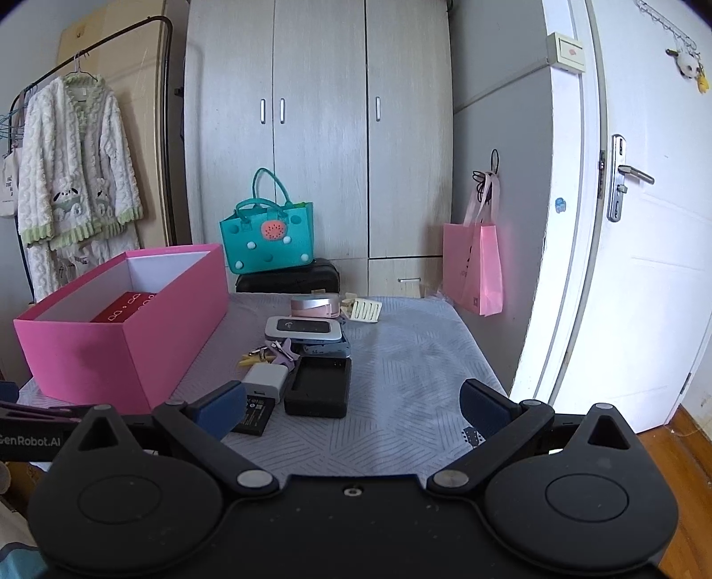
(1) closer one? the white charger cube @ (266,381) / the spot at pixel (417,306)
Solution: The white charger cube @ (266,381).
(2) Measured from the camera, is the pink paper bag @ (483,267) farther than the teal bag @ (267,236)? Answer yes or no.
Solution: No.
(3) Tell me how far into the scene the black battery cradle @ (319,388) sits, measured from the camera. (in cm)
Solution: About 33.3 centimetres.
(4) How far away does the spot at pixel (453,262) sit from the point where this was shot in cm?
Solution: About 111.8 centimetres.
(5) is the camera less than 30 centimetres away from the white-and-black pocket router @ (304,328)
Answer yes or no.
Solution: No.
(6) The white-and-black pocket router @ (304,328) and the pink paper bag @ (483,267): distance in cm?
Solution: About 66.5 centimetres.
